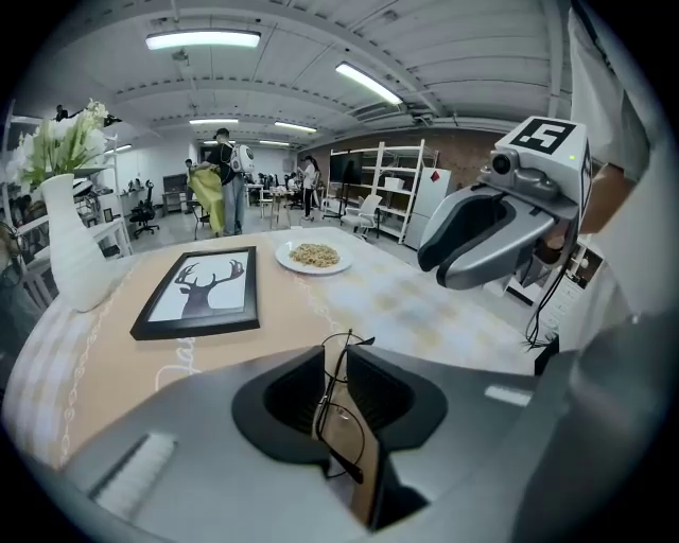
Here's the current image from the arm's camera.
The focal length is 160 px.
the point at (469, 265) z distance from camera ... 3.3 inches
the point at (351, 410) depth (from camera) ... 3.9 inches
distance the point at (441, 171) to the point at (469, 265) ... 122.3 inches
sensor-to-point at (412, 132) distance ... 108.2 inches
